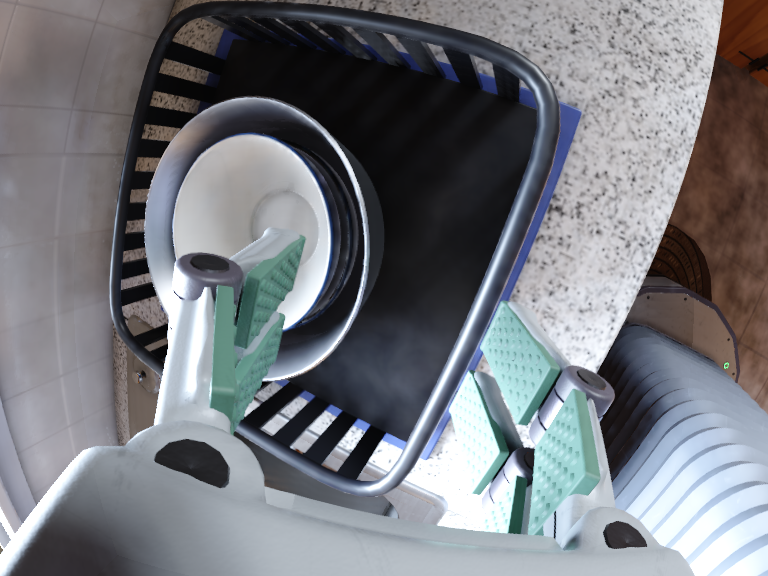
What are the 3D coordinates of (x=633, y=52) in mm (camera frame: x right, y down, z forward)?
(210, -198, 245)

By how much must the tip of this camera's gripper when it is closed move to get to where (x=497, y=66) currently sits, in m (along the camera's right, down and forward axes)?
(0.071, -0.158, 0.084)

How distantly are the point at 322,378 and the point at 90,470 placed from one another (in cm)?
37.4

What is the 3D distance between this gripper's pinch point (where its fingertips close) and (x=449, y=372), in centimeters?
12.8

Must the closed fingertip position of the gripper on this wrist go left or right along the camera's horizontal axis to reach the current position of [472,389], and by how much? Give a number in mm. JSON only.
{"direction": "right", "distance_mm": 32}

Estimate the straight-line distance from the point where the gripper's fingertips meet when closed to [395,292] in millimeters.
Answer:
219

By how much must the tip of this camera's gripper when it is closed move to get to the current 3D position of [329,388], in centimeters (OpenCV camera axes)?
(-5.5, 8.2, 26.3)

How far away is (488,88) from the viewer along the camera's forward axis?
28.7 cm

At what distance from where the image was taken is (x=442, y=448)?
1.239 ft

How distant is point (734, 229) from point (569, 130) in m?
1.18

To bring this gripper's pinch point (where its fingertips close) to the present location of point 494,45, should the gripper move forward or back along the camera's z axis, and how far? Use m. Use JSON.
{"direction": "forward", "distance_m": 0.065}

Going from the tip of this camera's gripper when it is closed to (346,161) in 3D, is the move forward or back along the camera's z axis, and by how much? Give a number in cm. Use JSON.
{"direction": "forward", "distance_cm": 8.8}

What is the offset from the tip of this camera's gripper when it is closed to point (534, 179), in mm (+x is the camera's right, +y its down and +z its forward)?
(84, -81, 76)

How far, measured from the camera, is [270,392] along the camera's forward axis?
434 mm

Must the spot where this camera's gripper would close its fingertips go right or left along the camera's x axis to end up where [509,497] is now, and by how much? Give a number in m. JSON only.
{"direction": "right", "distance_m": 0.032}

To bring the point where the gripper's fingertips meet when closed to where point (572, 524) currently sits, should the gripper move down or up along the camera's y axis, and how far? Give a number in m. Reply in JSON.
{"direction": "down", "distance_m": 0.017}

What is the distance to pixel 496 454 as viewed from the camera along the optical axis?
0.10 meters

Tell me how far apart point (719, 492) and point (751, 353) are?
111.1 cm

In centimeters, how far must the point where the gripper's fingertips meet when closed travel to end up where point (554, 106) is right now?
16.8

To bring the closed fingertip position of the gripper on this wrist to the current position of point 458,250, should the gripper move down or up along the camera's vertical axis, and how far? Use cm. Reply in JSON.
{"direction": "up", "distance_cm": 5.1}
